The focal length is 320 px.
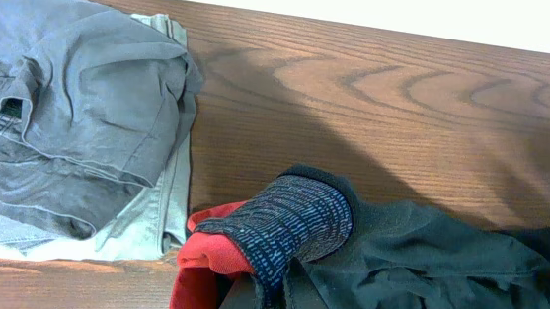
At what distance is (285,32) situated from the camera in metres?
0.47

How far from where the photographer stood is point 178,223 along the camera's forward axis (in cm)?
33.2

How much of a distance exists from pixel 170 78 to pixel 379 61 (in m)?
0.31

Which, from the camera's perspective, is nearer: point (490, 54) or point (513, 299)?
point (513, 299)

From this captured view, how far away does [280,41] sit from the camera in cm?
45.8

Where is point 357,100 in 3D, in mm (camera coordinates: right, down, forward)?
(117, -77, 454)

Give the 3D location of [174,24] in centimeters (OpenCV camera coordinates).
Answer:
(-12.7, -16.4, 40.3)

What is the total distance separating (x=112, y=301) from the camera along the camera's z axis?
0.32 meters

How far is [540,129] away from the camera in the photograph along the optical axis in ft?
1.67

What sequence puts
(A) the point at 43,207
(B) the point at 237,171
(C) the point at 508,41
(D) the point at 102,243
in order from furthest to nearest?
(C) the point at 508,41 → (B) the point at 237,171 → (D) the point at 102,243 → (A) the point at 43,207

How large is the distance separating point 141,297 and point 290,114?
275 millimetres

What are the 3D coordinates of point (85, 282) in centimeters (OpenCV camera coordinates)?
(-19.2, 13.0, 32.0)

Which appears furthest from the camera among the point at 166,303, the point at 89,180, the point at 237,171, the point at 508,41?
the point at 508,41

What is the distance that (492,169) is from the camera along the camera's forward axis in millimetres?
466

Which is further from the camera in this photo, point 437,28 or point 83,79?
point 437,28

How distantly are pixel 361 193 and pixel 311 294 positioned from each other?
360mm

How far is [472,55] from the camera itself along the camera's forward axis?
1.727ft

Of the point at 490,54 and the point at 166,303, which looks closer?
the point at 166,303

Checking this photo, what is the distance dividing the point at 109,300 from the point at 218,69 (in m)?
0.30

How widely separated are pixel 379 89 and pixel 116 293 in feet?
1.38

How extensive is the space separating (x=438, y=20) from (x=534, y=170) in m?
0.27

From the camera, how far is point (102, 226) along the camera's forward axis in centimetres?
24.6

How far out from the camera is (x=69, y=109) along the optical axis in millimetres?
312
